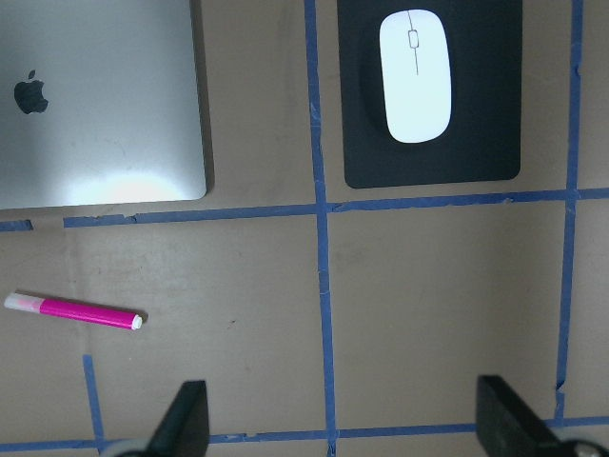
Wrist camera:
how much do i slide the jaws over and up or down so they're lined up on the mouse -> 8.0 centimeters right, then 17.3 centimeters up
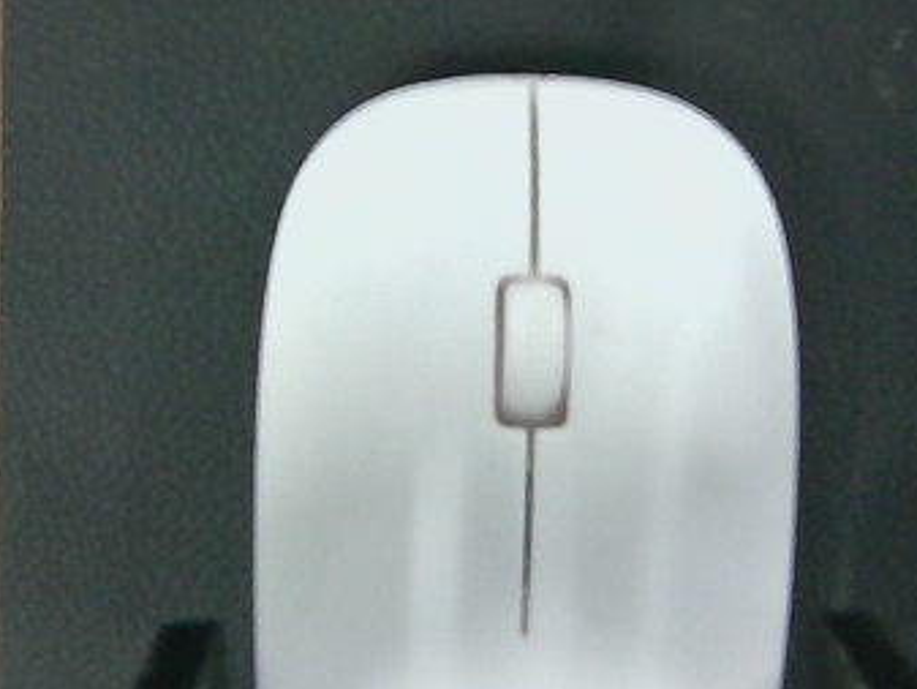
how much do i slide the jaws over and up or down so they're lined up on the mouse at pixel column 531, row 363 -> 0.0 centimeters right, then 4.5 centimeters up
